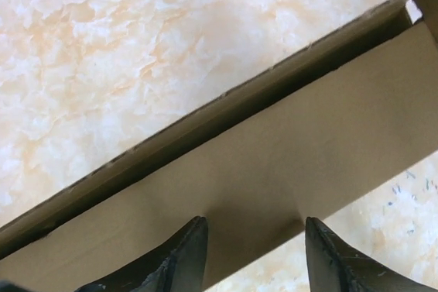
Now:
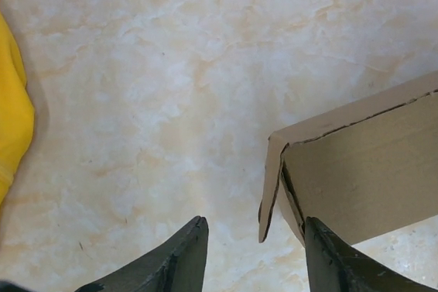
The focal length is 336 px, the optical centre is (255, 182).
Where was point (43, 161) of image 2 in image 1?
out of view
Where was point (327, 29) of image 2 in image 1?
[154, 85]
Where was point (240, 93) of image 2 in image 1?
[73, 167]
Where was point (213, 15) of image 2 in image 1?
[36, 91]
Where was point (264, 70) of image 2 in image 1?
[95, 139]
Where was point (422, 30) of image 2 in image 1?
[249, 71]
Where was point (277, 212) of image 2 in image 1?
hidden
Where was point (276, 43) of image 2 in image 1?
[104, 109]
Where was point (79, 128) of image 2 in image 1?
out of view
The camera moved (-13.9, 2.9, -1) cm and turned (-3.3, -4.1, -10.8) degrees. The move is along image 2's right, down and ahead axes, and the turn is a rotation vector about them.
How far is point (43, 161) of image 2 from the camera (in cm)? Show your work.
In image 1: out of view, so can't triangulate
Depth by eye ≈ 36.9 cm
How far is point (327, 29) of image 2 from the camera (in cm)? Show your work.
In image 1: (154, 85)
Lens distortion: small
Without the rotation = (154, 85) rotated by (3.3, 4.1, 10.8) degrees = (200, 50)
Parallax in x = 200 - 327 = -127 px
Pixels from centre = 200 - 255 = -55 px
Depth = (focal length * move right - pixels from centre * move ahead) / parallax = (336 * (-13.9) - (-55) * (-1)) / (-127) = (-4670.4 - 55) / (-127) = -4725.4 / (-127) = 37.2 cm
